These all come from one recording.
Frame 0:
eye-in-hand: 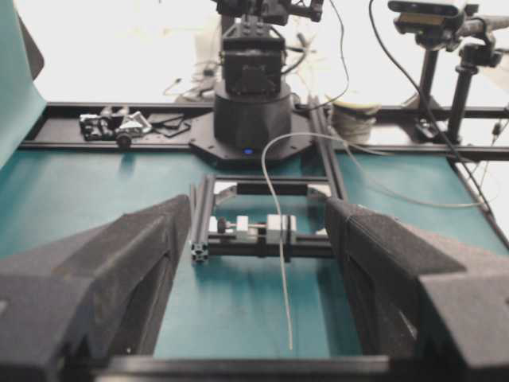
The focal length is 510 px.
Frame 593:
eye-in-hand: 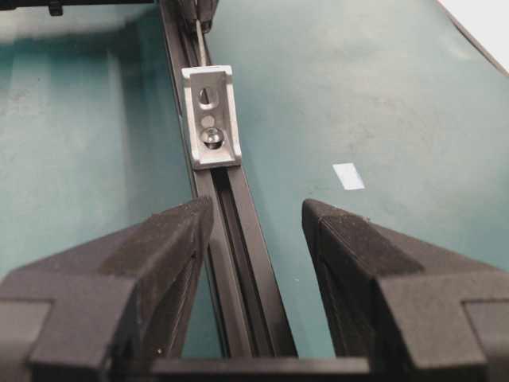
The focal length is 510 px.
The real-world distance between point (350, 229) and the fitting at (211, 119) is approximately 10 cm.
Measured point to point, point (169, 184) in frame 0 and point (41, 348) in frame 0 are 64 cm apart.
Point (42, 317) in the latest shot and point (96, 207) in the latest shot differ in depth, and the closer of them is point (42, 317) in the latest shot.
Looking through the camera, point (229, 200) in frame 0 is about 69 cm away.
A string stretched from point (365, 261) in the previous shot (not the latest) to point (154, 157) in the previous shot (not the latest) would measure 70 cm.
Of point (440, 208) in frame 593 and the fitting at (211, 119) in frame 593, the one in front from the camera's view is the fitting at (211, 119) in frame 593.
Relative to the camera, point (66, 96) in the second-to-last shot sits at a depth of 102 cm.
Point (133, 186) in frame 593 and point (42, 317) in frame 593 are 15 cm apart.
